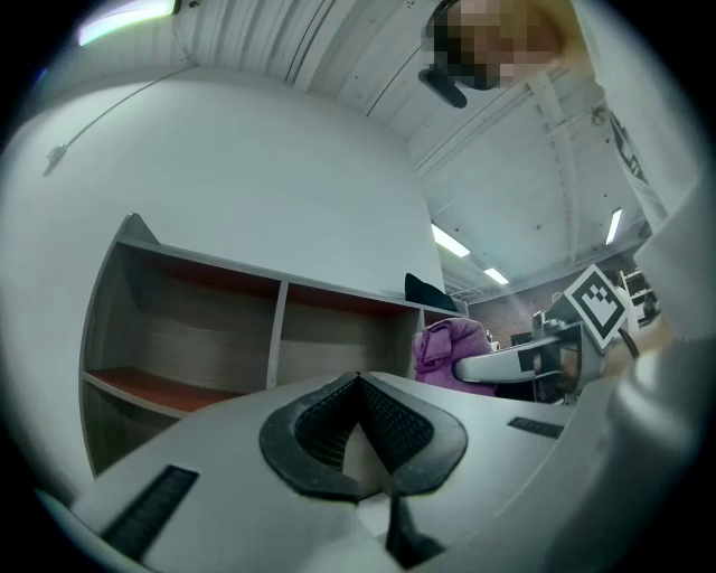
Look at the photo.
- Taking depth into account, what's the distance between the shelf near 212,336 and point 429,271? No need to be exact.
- 756 mm
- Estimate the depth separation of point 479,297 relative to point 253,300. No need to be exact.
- 3960 mm
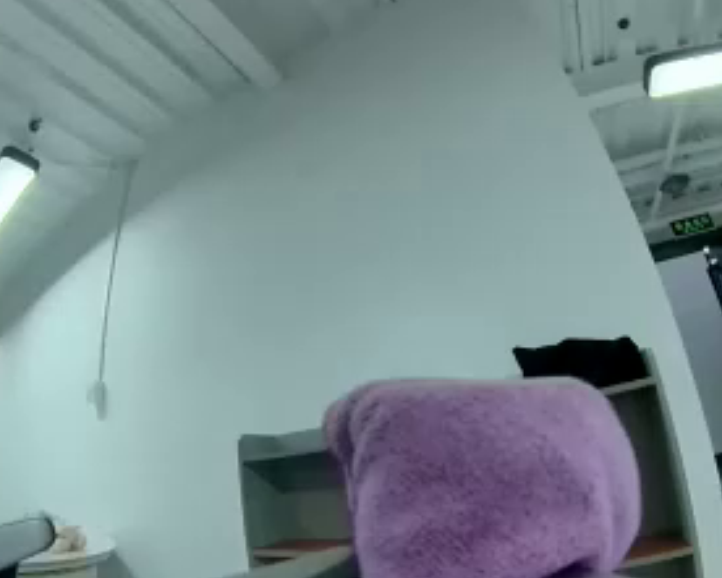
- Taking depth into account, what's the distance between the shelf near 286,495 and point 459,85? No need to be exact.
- 1252 mm
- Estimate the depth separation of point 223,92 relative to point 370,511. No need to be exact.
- 1781 mm
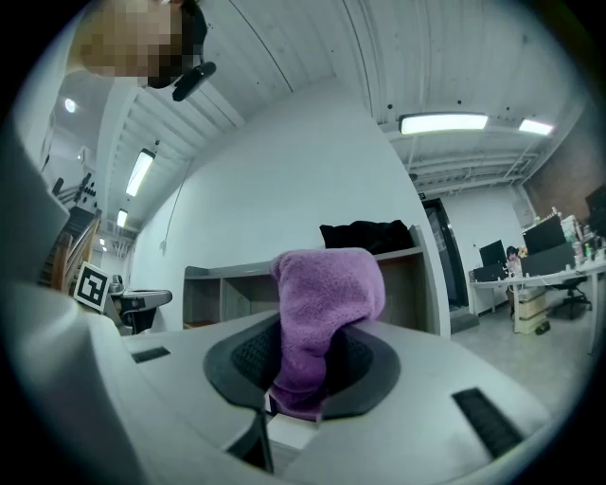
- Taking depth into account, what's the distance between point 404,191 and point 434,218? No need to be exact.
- 2598 mm
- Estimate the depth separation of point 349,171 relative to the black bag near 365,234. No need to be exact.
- 159 mm
